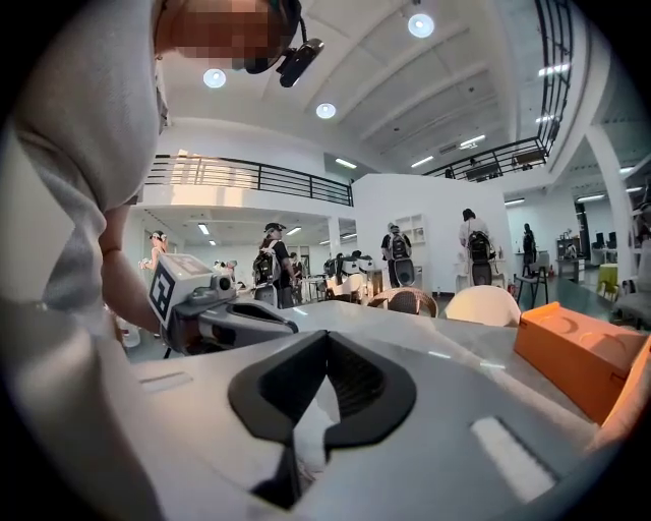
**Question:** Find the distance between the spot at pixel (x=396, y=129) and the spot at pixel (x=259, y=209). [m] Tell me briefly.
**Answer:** Close to 5.84 meters.

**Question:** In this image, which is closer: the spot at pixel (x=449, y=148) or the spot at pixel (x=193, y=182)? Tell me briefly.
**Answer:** It's the spot at pixel (x=193, y=182).

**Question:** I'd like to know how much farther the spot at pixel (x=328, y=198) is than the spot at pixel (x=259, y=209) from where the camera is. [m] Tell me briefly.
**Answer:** Just about 1.46 meters.

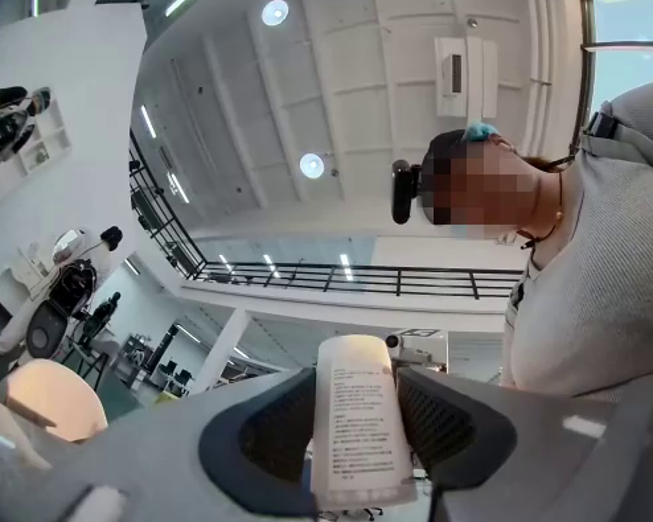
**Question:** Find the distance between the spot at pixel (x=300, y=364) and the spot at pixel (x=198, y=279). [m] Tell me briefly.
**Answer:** Close to 3.68 meters.

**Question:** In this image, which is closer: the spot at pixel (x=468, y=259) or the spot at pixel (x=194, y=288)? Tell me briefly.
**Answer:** It's the spot at pixel (x=468, y=259).

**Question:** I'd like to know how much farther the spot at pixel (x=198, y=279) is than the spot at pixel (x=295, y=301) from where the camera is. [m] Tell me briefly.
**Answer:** Just about 1.66 meters.

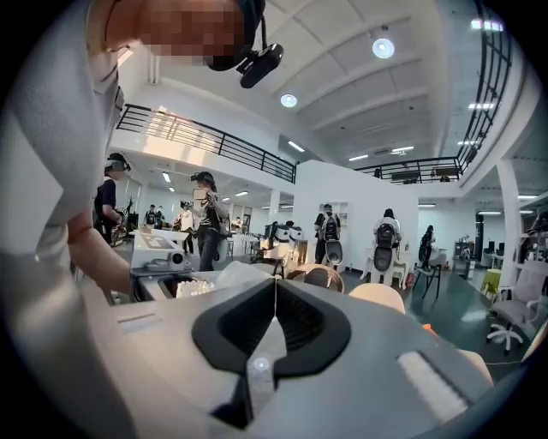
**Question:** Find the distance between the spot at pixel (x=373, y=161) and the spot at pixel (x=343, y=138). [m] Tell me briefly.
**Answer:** Close to 2.44 meters.

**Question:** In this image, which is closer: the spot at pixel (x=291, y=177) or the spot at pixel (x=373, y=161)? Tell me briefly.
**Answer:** It's the spot at pixel (x=291, y=177).

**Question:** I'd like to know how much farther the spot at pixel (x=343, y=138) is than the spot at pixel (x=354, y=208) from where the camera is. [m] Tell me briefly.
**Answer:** Just about 2.59 meters.

